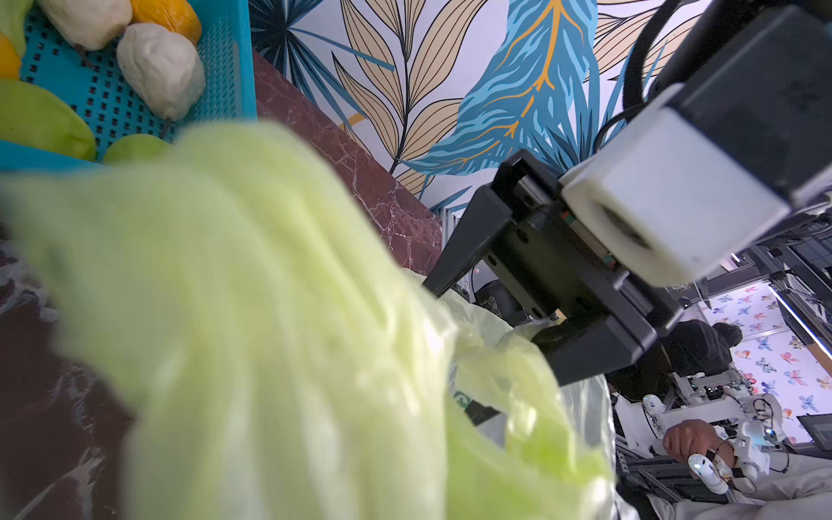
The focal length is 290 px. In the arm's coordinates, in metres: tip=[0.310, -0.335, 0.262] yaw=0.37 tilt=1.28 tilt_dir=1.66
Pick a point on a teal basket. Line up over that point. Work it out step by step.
Teal basket: pixel (96, 92)
Going straight down, the gripper lands at: (204, 482)
Offset right in the picture ≈ -0.224 m
Offset up in the picture ≈ 0.291 m
Picture right, in the arm's axes = (cos(yaw), sin(yaw)) = (cos(0.37), sin(0.37)) = (0.932, 0.362)
Picture up, in the arm's axes = (-sin(yaw), cos(yaw)) = (-0.362, 0.932)
Move = offset right × picture right + offset up × picture up = -0.224 × (0.932, 0.362) + 0.291 × (-0.362, 0.932) = (-0.314, 0.190) m
Target = tip + move = (0.310, -0.335) + (-0.314, 0.190) = (-0.004, -0.145) m
Length of the move = √((-0.314)² + 0.190²) = 0.367 m
Lined up before the move (within 0.02 m)? 0.367 ≥ 0.02, so no
